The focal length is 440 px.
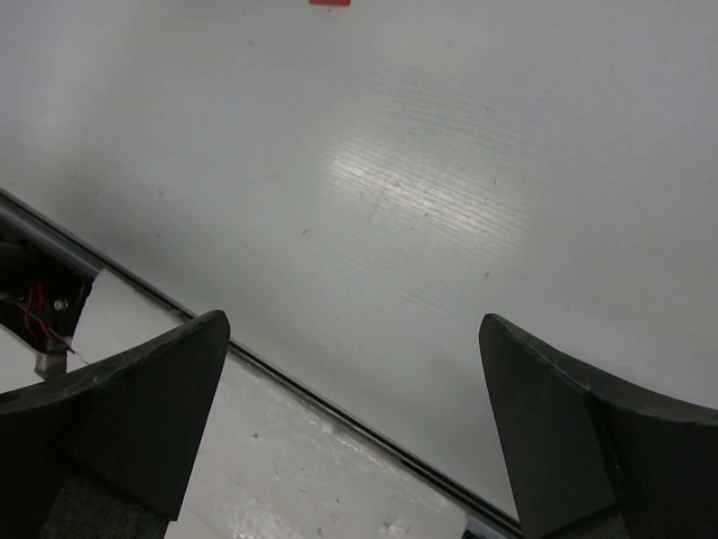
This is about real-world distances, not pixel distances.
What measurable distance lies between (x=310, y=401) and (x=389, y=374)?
7.2 centimetres

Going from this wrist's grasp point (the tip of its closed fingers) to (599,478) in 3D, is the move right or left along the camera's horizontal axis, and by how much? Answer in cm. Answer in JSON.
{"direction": "right", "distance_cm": 4.4}

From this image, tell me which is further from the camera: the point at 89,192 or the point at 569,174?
the point at 89,192

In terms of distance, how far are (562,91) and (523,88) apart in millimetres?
25

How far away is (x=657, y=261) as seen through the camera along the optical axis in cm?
25.4

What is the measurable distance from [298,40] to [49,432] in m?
0.361

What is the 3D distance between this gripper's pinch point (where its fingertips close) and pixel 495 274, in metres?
0.168

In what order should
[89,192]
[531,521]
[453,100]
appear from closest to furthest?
[531,521] → [453,100] → [89,192]

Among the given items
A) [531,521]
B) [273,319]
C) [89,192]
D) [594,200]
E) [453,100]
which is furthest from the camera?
[89,192]

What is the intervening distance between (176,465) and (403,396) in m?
0.218

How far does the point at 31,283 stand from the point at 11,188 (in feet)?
0.440

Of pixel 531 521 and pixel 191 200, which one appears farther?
pixel 191 200

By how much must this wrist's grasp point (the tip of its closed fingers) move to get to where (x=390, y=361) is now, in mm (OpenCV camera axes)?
(22, 49, 168)

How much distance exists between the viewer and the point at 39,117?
0.494 meters

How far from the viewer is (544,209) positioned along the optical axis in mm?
280

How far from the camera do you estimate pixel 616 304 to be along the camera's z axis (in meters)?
0.262

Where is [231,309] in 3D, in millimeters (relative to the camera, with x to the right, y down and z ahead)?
(-117, 37, 376)

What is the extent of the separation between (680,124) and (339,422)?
0.296m

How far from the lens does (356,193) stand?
33.3 centimetres

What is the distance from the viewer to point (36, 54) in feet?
1.646

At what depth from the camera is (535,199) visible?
283 mm

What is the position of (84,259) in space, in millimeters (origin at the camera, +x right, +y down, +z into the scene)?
(-291, -6, 447)

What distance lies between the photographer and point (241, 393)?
363mm

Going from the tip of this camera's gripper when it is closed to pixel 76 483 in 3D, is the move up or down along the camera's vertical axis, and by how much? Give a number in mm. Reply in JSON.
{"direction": "down", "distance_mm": 18}

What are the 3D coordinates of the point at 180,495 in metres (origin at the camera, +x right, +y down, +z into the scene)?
(-0.050, 0.060, 0.115)

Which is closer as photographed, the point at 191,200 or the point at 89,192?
the point at 191,200

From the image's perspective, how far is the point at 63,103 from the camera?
1.571ft
